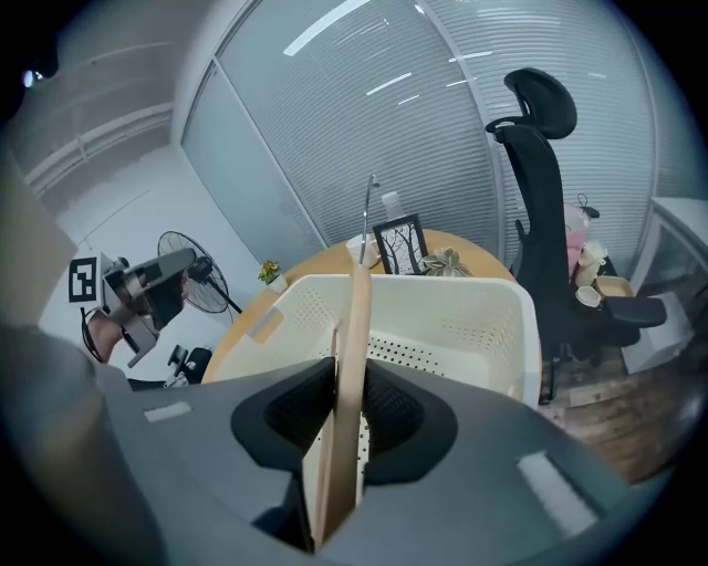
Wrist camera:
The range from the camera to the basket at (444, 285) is 6.6 inches.
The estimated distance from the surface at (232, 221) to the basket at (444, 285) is 77.4 inches.
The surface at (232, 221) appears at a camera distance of 58.1 inches.
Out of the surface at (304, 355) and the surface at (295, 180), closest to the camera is the surface at (304, 355).
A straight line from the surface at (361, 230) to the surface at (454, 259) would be 29.8 inches long.
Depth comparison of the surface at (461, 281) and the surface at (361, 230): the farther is the surface at (361, 230).
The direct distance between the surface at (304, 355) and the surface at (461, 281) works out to 12.6 inches.
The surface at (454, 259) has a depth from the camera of 11.6 inches.
